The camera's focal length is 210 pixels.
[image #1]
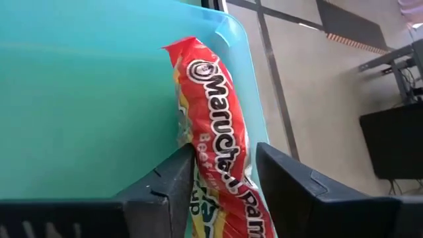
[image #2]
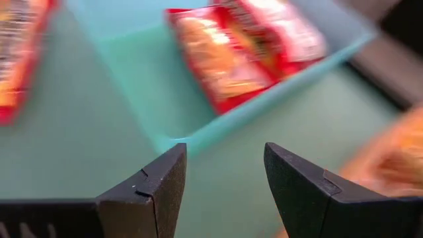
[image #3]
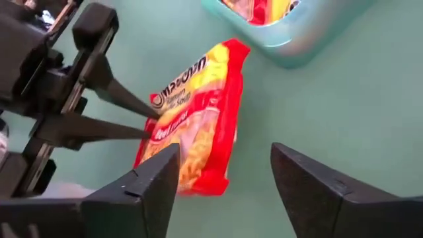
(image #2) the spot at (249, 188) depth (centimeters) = 18.8
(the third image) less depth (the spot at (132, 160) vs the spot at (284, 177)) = spot at (284, 177)
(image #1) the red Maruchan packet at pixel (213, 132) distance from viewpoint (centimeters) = 9.4
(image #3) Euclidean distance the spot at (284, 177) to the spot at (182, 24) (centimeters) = 26.3
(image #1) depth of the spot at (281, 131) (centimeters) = 136.7
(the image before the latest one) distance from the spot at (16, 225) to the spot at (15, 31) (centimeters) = 24.4
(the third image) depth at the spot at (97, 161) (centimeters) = 29.6
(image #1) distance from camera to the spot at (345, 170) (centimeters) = 161.3
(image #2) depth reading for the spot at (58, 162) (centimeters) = 17.2
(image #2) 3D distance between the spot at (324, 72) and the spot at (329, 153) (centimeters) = 11.7
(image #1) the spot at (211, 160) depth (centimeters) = 9.3
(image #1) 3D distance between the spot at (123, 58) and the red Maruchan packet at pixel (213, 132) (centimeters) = 14.1
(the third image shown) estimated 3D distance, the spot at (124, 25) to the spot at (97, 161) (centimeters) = 24.7
